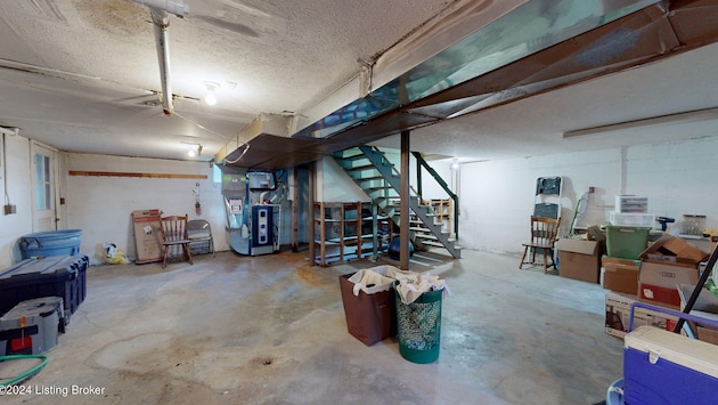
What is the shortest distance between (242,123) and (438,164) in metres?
5.06

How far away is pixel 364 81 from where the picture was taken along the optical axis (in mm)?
1780

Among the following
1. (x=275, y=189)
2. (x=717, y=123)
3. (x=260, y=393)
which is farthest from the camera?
(x=275, y=189)

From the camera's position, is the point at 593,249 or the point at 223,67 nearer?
the point at 223,67

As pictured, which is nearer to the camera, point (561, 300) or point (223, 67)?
point (223, 67)

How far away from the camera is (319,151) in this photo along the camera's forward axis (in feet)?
13.3

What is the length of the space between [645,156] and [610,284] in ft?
8.79

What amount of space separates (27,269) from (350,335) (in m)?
3.26

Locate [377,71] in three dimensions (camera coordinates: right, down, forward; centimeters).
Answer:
(12, -81, 167)

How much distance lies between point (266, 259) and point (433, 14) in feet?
17.0

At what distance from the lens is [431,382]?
73.9 inches

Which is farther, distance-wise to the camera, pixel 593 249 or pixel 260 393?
pixel 593 249

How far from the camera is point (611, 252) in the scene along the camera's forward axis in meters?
3.76

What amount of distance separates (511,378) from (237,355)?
209 centimetres

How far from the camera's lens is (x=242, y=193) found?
6.46 m

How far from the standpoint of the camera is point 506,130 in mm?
3482

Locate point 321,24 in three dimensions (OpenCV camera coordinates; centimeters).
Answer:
(-18, -88, 134)

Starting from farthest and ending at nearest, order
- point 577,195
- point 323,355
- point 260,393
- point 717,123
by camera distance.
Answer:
point 577,195 > point 717,123 > point 323,355 > point 260,393

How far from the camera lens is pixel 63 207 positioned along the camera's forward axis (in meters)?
4.85

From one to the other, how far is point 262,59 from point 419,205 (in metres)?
3.72

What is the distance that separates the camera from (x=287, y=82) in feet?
6.75

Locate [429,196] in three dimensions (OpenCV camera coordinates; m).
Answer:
(1.76, -0.15, 6.77)

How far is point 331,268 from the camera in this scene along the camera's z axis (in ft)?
15.6
